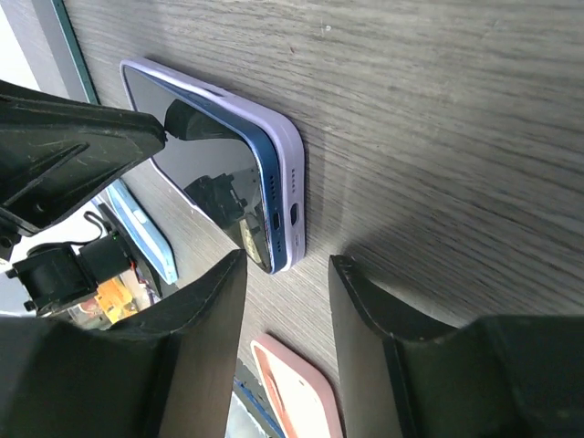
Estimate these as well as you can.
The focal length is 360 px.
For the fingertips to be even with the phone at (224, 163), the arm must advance 4 cm.
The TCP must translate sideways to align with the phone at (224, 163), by 3 cm left.
